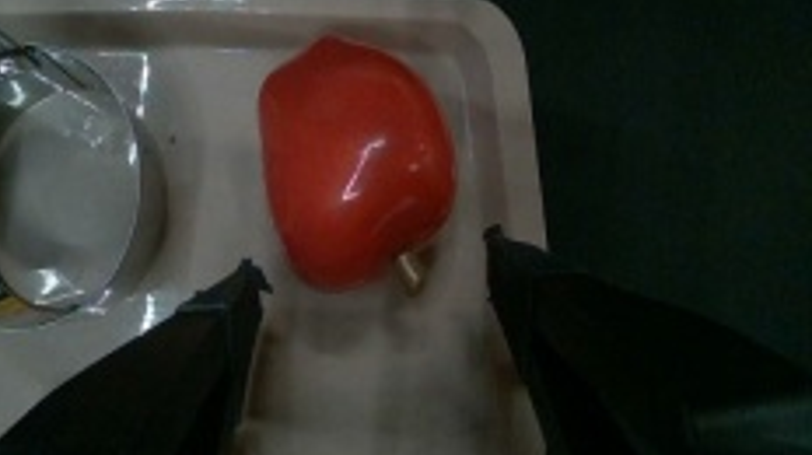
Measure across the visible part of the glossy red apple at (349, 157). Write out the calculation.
Actual span ≈ 4.7 cm
Opposite edges: (270, 197), (439, 113)
Span in pixels = √((439 - 270)² + (197 - 113)²) = 189 px
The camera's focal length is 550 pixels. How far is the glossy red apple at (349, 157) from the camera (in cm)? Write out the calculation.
Depth = focal length × actual span / span in pixels = 550 × 4.7 / 189 = 13.7 cm
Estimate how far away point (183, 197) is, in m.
0.180
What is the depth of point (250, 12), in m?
0.178
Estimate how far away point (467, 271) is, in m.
0.191
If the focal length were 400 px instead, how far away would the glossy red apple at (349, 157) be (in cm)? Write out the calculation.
Depth = focal length × actual span / span in pixels = 400 × 4.7 / 189 = 9.9 cm
